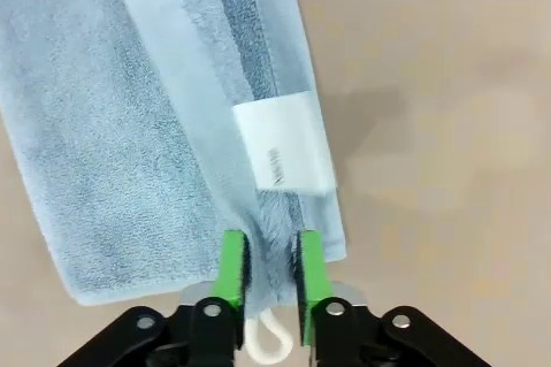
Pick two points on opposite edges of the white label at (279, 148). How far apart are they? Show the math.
True size ~ 3.6 cm
Edges: (249, 156), (326, 138)
Apparent size = sqrt((326 - 249)**2 + (156 - 138)**2) = 79 px
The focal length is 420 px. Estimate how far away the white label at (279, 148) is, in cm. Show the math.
Depth = focal length * true size / apparent size = 420 * 3.6 / 79 = 19.1 cm
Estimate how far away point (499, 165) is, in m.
0.184
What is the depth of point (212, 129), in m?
0.182
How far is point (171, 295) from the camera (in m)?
0.222
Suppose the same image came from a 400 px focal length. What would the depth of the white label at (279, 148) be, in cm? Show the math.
Depth = focal length * true size / apparent size = 400 * 3.6 / 79 = 18.2 cm
